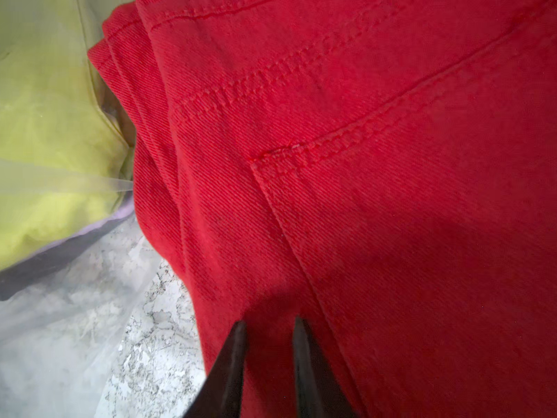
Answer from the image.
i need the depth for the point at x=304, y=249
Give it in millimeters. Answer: ~96 mm
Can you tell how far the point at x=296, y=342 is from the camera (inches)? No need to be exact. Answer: ~3 in
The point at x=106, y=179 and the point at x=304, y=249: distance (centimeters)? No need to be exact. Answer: ~15 cm
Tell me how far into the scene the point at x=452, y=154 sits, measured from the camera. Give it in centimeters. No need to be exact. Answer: ~10 cm
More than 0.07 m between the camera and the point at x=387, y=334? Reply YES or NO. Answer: YES
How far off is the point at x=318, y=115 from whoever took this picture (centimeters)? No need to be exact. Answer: ~10 cm
